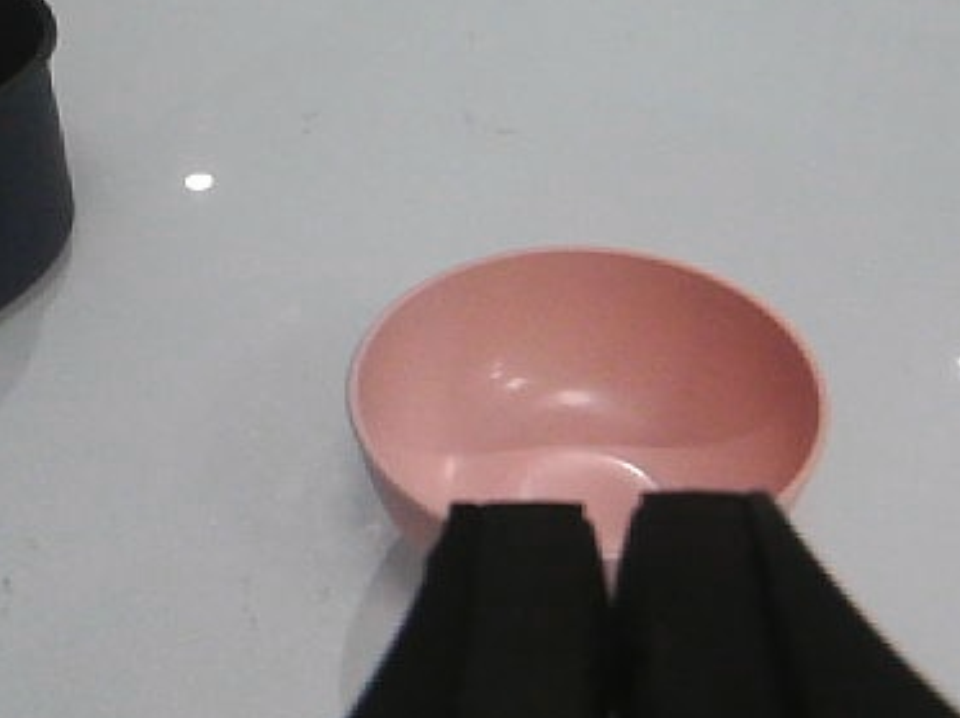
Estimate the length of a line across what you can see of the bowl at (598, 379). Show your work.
Actual span ≈ 13.4 cm
Edge pixels: (348, 386), (823, 419)
Apparent span = √((823 − 348)² + (419 − 386)²) = 476 px
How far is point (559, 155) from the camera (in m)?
0.575
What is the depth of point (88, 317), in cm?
45.6
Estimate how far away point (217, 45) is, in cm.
64.9
